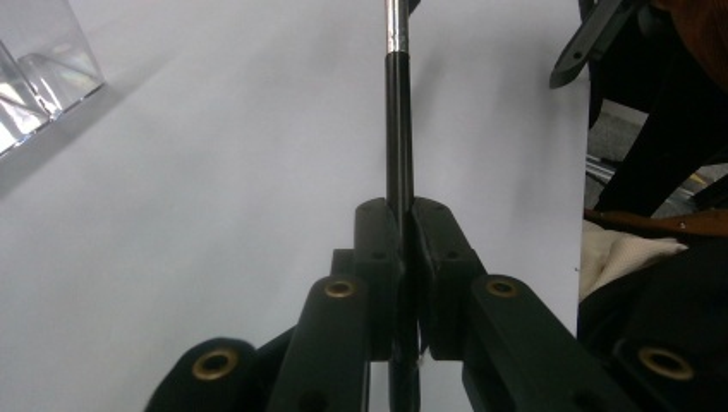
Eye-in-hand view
Prompt: Is pixel (416, 352) located more distant from the camera compared to pixel (342, 170)?
Response: no

Prompt: Is pixel (301, 57) located more distant from the camera compared to pixel (424, 206)?
Response: yes

Prompt: Is pixel (340, 155) located more distant from the camera compared to pixel (442, 369)?
Response: yes

Prompt: i need the depth for pixel (622, 285)
Report lengths in inches.
Response: 10.6 in

Prompt: What is the Euclidean distance between pixel (622, 285) and pixel (416, 352)? Report lengths in inches.
Response: 10.0 in

Prompt: Estimate the real-world distance between pixel (442, 369) and pixel (301, 57). Report lengths in inches.
Response: 9.6 in

